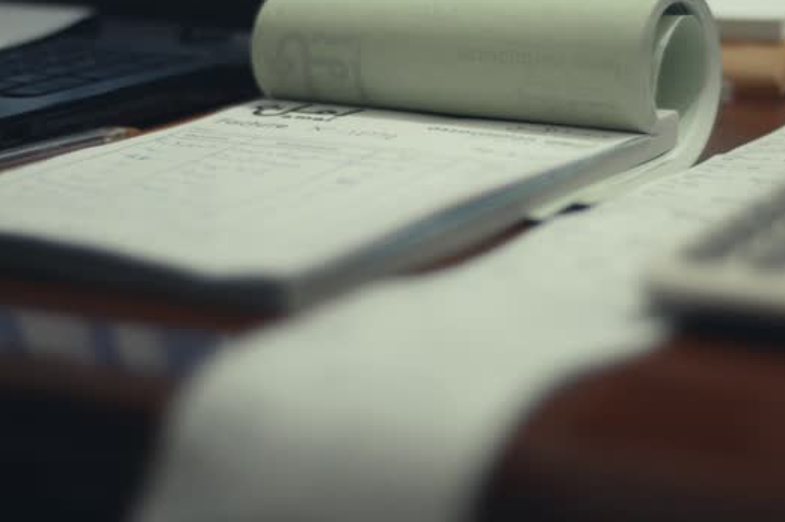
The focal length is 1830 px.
How far is the paper roll near (497, 55) from me, looking through this camera? Answer in cm. Roughly is fine. Don't use digits. fifty-seven centimetres
Between the spot at pixel (577, 53) and the spot at pixel (684, 350), which is at greater depth? the spot at pixel (577, 53)
Give the depth of the spot at pixel (577, 14) relative to the camera. Answer in cm. Roughly is fine. Don't use digits. fifty-five centimetres
Estimate the camera's range to the spot at pixel (692, 261). Answer in cm. Roughly is fine. Don't use digits. forty-two centimetres
How distant is the spot at pixel (577, 53) from the paper roll near (497, 55)? Answer in cm. Roughly is fine. Don't use digits. three centimetres
If you measured straight from the spot at pixel (577, 14) to the spot at pixel (692, 261) with a ruler, what would you get? Answer in cm. Roughly is fine. Don't use digits. fifteen centimetres
